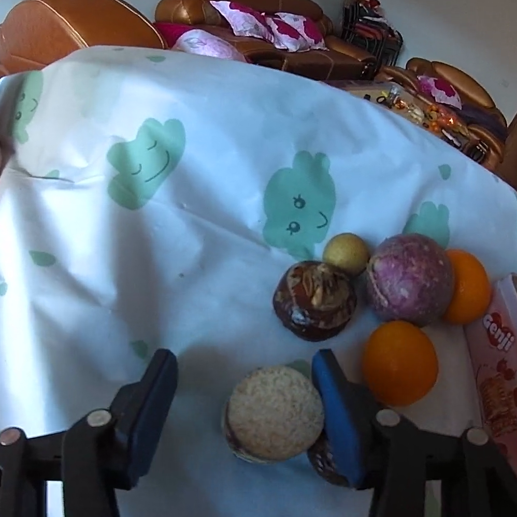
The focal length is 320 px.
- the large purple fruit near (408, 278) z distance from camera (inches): 5.2
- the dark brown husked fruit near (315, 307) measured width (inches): 1.4
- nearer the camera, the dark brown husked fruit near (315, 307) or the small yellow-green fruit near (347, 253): dark brown husked fruit
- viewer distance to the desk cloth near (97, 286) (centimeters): 12.1
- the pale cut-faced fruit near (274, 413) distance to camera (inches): 3.7
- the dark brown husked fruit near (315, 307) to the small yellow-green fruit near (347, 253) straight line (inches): 1.7
